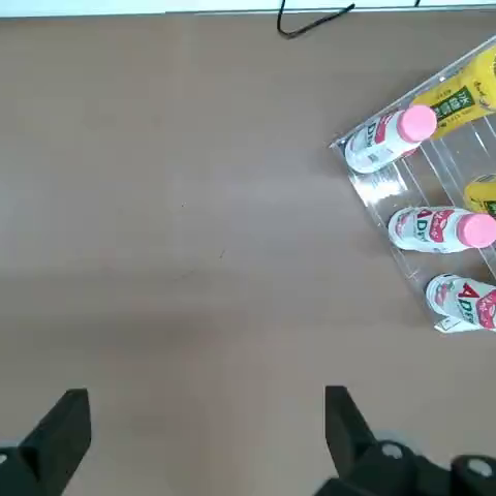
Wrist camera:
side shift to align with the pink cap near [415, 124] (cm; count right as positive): +20.9
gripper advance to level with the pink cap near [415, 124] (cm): 30.3
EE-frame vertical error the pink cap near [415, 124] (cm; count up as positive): +15.9
